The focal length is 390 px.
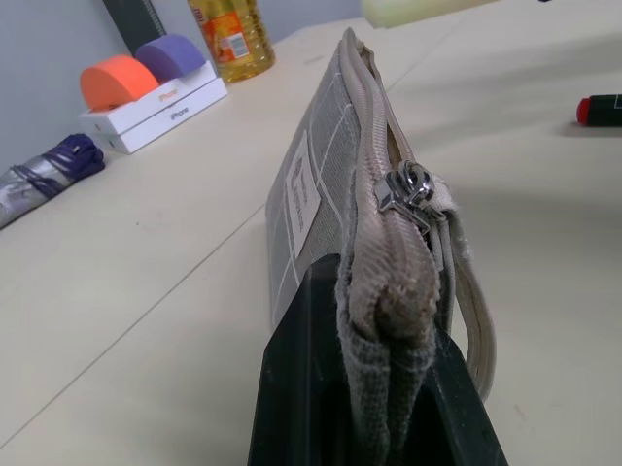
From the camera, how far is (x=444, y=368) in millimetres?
65

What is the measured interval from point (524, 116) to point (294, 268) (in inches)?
9.31

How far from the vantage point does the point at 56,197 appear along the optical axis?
466 millimetres

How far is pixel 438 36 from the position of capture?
0.50 meters

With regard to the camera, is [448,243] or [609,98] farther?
[609,98]

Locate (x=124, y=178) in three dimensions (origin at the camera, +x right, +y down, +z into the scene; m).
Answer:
(-0.216, -0.066, 0.446)

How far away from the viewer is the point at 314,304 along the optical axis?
0.07 metres

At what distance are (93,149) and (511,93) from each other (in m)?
0.47

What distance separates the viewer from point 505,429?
123mm

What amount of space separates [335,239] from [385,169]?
4.3 centimetres

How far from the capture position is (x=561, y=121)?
26.2 cm

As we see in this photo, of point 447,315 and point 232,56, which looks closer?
point 447,315

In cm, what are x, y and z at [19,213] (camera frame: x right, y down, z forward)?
(-33.8, -2.5, 44.2)

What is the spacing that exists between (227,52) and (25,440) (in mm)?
566

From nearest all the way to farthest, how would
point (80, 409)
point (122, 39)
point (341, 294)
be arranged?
point (341, 294) < point (80, 409) < point (122, 39)

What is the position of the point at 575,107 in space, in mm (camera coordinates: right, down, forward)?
(191, -92, 272)

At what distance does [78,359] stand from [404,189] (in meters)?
0.23

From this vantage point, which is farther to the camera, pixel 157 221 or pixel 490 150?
pixel 157 221

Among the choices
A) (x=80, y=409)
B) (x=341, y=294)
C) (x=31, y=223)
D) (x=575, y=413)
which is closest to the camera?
(x=341, y=294)

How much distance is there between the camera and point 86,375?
210 millimetres

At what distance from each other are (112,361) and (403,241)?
0.681 ft

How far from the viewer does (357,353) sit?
5.7cm

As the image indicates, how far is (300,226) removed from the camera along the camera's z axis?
149 millimetres
